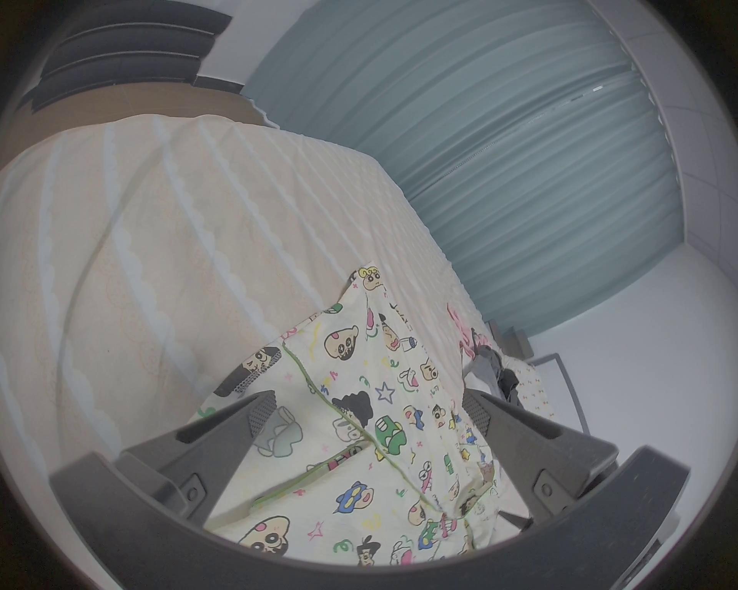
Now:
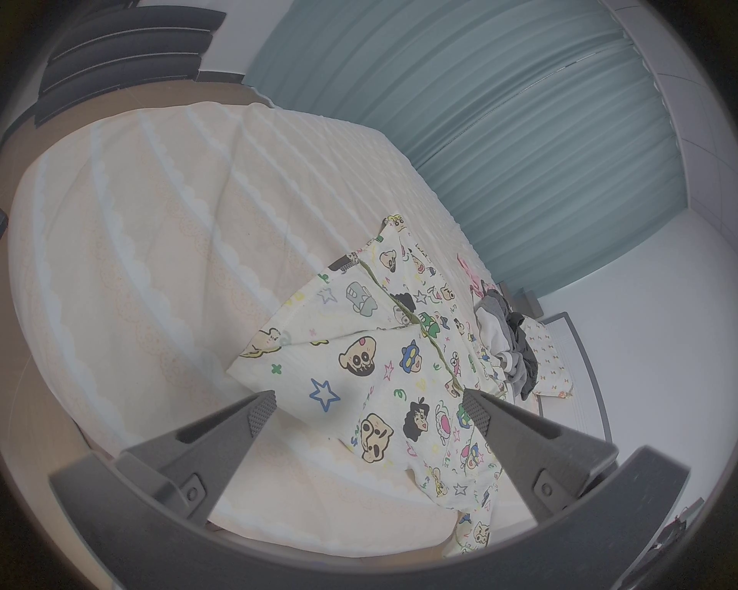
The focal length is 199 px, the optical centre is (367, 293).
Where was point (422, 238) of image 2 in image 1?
[405, 293]
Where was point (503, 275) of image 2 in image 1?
[493, 313]
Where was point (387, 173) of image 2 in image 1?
[371, 208]
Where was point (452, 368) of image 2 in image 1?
[420, 484]
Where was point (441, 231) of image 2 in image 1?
[430, 276]
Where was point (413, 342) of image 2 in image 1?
[361, 478]
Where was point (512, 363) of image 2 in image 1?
hidden
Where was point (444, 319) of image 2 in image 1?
[418, 414]
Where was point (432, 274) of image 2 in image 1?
[411, 347]
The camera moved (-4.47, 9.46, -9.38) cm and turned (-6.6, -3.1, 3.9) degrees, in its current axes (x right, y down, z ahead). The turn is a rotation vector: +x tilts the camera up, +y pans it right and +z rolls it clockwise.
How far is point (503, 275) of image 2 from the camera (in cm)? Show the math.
In image 1: (493, 313)
Lens distortion: too large to triangulate
Depth ~ 160.5 cm
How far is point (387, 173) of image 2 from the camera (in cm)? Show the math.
In image 1: (371, 208)
Lens distortion: too large to triangulate
Depth ~ 59.1 cm
